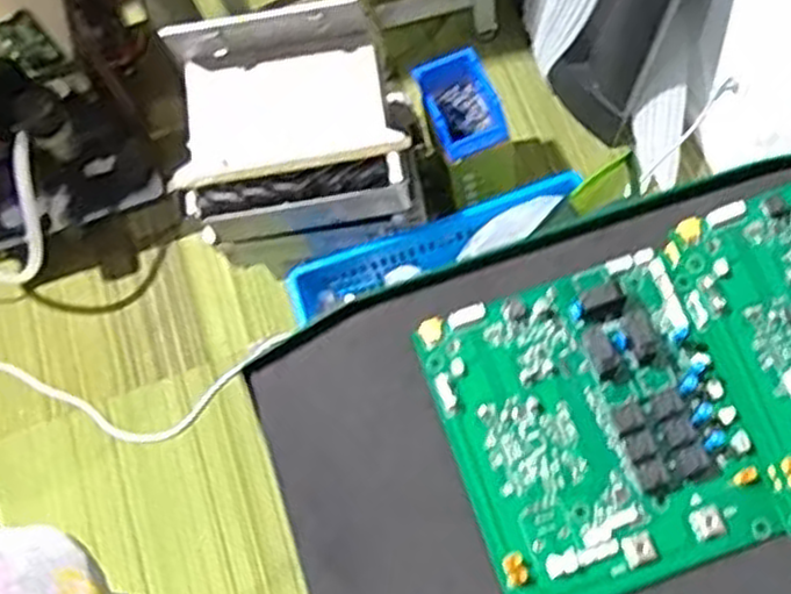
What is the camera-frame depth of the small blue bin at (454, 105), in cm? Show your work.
Opposite edges: (441, 56), (480, 153)
True size across the line of sight ≈ 16.8 cm
Apparent size = sqrt((480 - 441)^2 + (153 - 56)^2) = 105 px
Focal length ≈ 840 px
Depth = focal length * true size / apparent size = 840 * 16.8 / 105 = 134.4 cm
